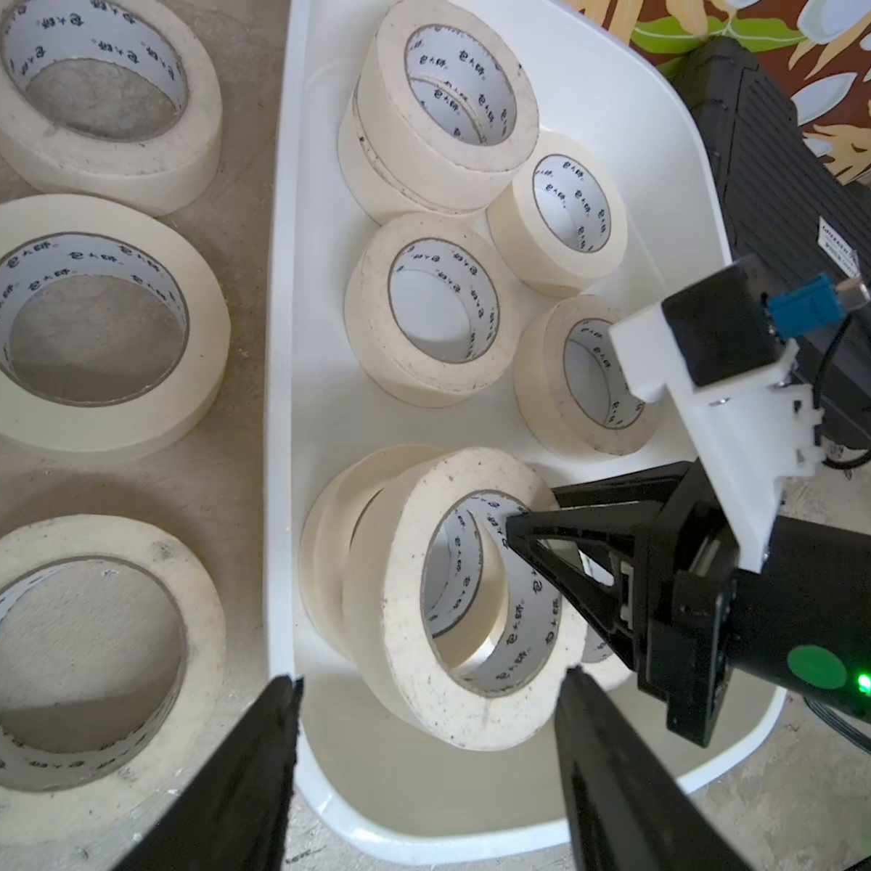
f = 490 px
Does dragging the larger-looking roll @ (1,790) rightward take it away from the middle of the image?
(A) no
(B) yes
A
Suppose the top roll @ (446,98) slid a tiny bit left within the picture. Would its on-screen distance from the larger-looking roll @ (1,790) grow?
(A) no
(B) yes
A
Suppose a cable pulls the larger-looking roll @ (1,790) and the top roll @ (446,98) toward the lens at the same speed. Does the larger-looking roll @ (1,790) arrive first?
(A) yes
(B) no
A
If the rule is 'grab the larger-looking roll @ (1,790) unless it is closer to the camera than the top roll @ (446,98)', should the larger-looking roll @ (1,790) be grabbed?
(A) yes
(B) no
B
